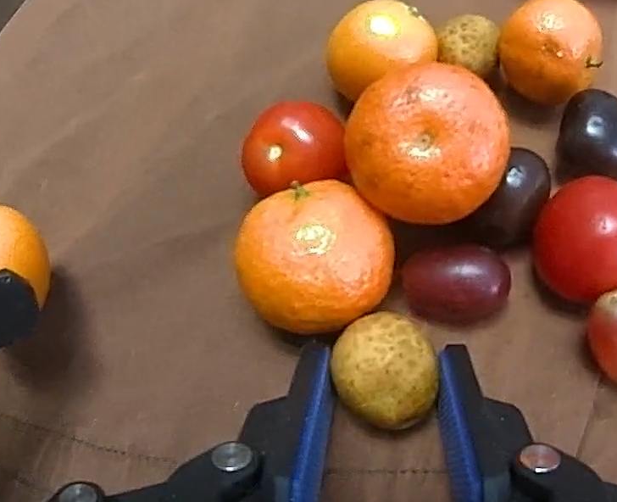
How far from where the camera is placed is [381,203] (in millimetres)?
120

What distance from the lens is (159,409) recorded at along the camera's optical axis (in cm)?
14.2

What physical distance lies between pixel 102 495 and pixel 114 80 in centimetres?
19.8

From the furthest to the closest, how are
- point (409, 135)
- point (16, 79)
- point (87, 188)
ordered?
1. point (16, 79)
2. point (87, 188)
3. point (409, 135)

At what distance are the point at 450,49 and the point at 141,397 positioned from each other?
0.145 m

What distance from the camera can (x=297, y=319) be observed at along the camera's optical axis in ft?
0.407

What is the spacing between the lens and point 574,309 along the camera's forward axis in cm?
12.7

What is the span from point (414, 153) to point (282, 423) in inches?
2.46

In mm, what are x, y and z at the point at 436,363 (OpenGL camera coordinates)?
(29, -26, -115)

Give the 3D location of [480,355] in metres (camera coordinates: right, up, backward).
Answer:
(0.044, -0.028, -0.128)

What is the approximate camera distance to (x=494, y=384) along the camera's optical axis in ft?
0.406

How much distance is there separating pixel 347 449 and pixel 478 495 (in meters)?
0.057

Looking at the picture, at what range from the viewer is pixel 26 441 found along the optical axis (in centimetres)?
14.7

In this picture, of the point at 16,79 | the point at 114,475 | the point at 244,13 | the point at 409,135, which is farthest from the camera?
the point at 16,79

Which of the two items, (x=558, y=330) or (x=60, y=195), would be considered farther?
(x=60, y=195)

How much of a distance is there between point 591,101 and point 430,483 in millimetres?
116

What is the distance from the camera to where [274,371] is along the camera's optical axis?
140 mm

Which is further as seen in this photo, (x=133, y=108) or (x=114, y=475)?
(x=133, y=108)

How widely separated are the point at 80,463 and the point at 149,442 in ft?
0.087

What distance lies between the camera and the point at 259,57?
0.668ft

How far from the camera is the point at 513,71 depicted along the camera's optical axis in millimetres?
148

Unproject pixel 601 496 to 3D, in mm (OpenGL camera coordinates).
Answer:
(43, -39, -64)

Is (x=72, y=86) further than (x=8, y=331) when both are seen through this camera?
Yes
